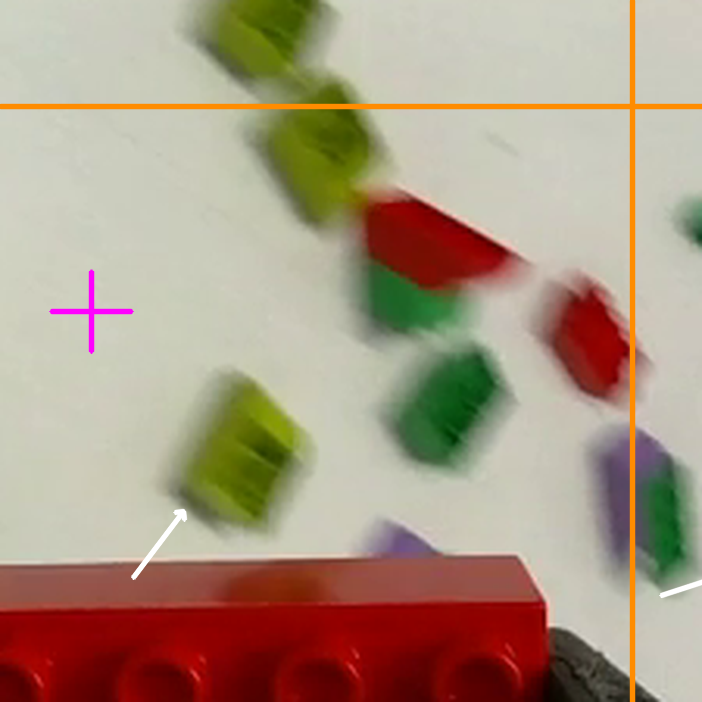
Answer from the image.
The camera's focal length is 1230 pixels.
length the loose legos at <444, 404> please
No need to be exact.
5 cm
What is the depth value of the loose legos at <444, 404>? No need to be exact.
52 cm
